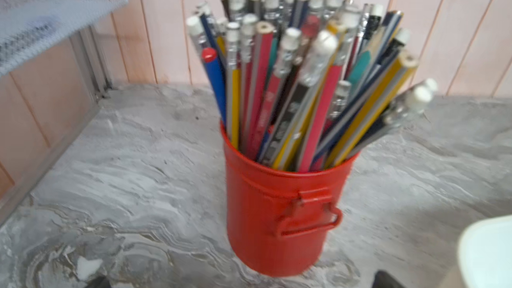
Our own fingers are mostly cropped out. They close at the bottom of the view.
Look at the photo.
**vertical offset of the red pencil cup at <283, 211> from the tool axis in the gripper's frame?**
The gripper should go 0.023 m down.

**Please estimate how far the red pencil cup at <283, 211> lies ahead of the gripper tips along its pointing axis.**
Estimated 0.062 m.

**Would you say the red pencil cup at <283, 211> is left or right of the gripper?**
Right, that's it.

